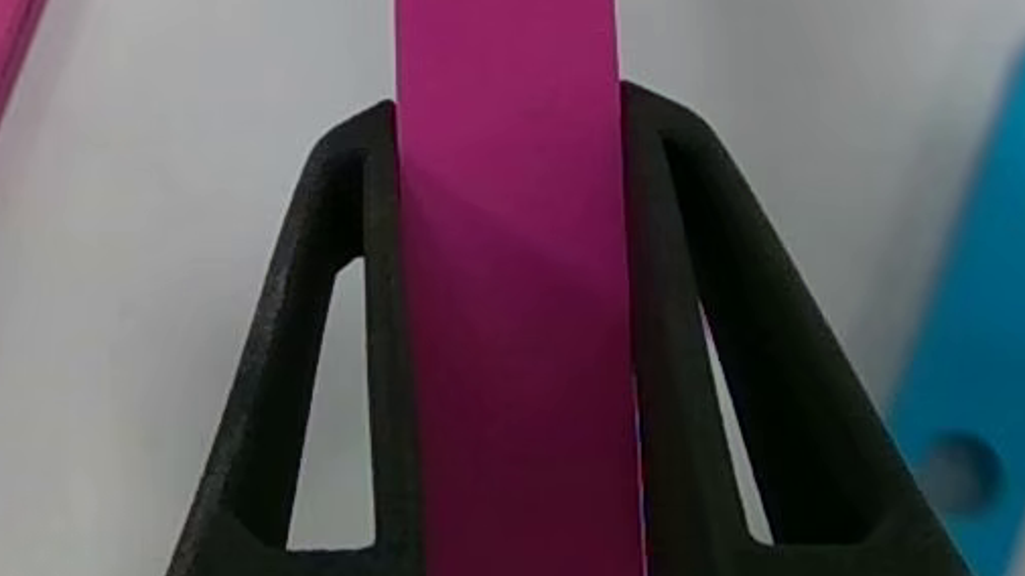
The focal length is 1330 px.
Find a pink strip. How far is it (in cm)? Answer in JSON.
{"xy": [506, 61], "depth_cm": 12.0}
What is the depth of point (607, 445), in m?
0.114
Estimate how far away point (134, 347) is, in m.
0.166
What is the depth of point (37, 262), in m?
0.169
